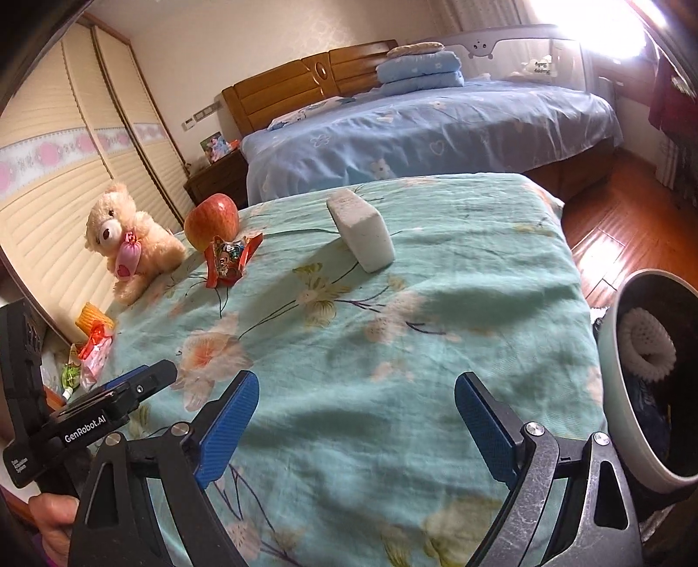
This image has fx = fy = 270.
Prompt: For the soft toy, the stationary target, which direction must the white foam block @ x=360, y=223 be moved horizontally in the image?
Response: left

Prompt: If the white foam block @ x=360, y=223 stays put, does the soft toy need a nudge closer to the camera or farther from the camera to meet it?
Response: closer

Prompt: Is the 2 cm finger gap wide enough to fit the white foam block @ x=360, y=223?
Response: no

